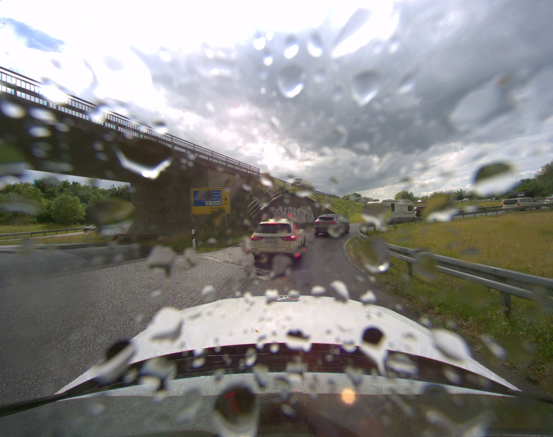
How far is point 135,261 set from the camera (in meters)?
8.02

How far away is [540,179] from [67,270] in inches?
4018

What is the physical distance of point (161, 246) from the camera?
479 inches

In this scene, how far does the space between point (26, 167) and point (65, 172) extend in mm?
2120

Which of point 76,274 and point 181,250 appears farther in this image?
point 181,250

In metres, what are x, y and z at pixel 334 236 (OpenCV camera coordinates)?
(3.65, 1.28, 13.93)

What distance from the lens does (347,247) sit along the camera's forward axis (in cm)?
954

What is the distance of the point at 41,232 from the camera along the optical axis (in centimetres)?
3136

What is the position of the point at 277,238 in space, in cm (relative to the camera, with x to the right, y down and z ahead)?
(-9, 70, 693)

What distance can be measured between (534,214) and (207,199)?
1289 inches

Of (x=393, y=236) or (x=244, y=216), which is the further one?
(x=244, y=216)

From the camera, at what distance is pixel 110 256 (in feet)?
30.4

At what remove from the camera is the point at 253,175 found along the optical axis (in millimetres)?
25236

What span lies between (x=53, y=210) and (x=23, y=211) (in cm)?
433

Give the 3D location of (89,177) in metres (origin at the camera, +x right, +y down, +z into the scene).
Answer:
(-16.86, -3.47, 18.24)

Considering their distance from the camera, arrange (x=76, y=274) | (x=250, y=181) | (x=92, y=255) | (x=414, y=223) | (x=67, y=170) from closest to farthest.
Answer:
(x=76, y=274) → (x=92, y=255) → (x=67, y=170) → (x=414, y=223) → (x=250, y=181)

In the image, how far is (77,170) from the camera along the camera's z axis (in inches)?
606

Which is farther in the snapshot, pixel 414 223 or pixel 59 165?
pixel 414 223

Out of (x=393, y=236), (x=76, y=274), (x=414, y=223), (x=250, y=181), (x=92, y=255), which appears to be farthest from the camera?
(x=250, y=181)

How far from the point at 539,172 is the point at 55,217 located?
414 ft

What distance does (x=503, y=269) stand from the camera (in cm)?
551

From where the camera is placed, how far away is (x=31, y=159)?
12318 millimetres

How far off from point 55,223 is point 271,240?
5864 cm
